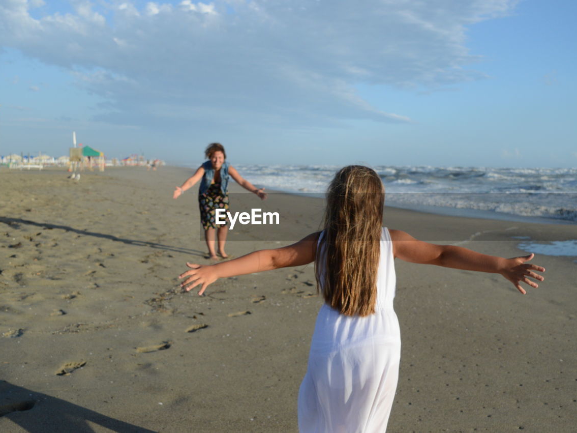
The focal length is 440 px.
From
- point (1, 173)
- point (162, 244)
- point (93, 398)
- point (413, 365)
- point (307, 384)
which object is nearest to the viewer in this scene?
point (307, 384)

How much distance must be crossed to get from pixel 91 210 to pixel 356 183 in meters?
9.99

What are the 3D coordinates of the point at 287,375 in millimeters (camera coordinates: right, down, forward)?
(-3, 1148, 3172)

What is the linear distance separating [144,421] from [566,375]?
9.43 ft

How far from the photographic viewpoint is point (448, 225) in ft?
34.3

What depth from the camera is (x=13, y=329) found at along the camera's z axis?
12.0ft

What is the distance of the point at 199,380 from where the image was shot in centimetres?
304

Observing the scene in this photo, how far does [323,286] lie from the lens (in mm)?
1842

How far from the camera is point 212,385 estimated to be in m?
2.99

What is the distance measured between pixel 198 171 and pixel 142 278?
210 centimetres

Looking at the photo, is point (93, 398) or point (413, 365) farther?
point (413, 365)

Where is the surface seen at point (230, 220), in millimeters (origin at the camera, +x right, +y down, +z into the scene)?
(-935, 66, 7134)

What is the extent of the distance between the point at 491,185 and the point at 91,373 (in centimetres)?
2463

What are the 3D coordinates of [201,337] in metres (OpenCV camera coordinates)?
(-0.75, 1.04, 3.80)

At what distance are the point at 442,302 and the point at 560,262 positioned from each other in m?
2.81

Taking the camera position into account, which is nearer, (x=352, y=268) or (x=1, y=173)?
(x=352, y=268)

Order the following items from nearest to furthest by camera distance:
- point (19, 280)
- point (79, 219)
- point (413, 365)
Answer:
point (413, 365) → point (19, 280) → point (79, 219)

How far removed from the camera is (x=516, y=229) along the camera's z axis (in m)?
9.49

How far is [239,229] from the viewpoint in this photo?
31.4ft

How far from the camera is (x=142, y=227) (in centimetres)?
880

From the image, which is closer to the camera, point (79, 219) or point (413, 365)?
point (413, 365)

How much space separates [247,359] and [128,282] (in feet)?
8.10

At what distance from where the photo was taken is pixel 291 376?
3166 millimetres
